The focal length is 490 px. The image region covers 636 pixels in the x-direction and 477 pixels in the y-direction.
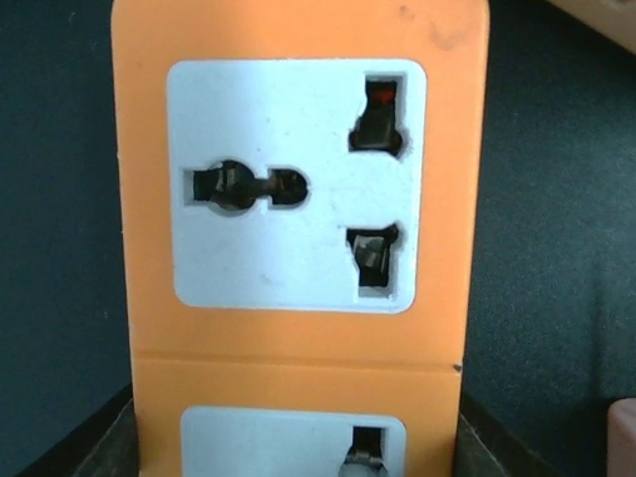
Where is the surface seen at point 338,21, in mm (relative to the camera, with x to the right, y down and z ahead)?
(2, -27, 62)

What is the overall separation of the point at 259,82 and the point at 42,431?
10.0cm

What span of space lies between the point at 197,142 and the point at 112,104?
4.2cm

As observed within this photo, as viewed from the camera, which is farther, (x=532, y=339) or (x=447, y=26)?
(x=532, y=339)

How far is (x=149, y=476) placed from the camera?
0.252 ft

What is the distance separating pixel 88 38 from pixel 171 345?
0.064m

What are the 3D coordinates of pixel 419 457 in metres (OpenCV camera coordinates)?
(0.015, 0.032, 0.073)

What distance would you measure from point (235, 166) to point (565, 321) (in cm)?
7.3

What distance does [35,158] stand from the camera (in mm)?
99

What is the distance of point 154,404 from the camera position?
0.241 ft

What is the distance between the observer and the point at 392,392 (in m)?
0.071

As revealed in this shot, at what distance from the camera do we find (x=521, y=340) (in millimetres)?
101

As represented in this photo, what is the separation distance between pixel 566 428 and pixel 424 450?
4.8cm

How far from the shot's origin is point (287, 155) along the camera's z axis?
6.6 cm

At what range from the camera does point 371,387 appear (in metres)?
0.071

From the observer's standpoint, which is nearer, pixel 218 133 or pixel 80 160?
pixel 218 133

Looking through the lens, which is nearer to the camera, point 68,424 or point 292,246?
point 292,246

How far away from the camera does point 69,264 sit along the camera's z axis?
4.07 inches

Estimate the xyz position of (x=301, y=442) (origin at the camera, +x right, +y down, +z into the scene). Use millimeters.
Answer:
(-2, 30, 73)

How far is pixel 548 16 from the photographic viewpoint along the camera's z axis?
88 mm
